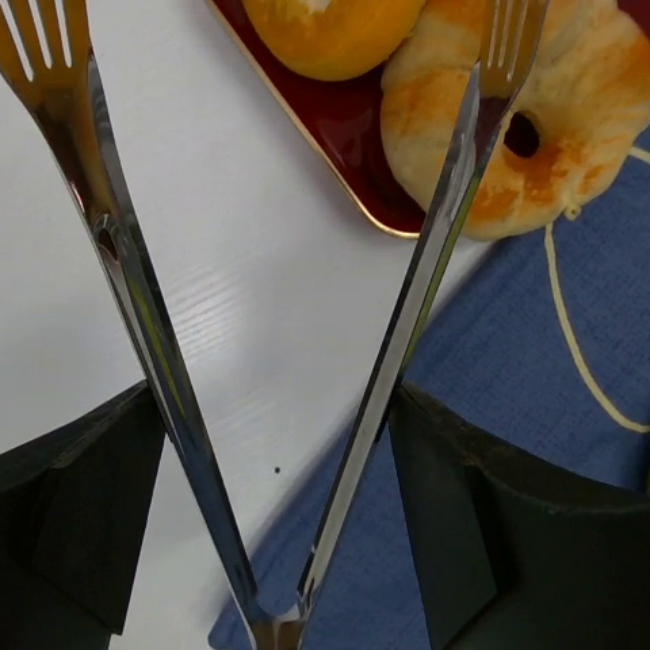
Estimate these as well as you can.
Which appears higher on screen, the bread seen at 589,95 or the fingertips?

the bread seen at 589,95

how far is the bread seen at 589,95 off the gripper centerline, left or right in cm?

11.9 right

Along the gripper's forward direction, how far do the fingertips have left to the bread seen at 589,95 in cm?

11.6

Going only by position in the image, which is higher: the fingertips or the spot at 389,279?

the spot at 389,279

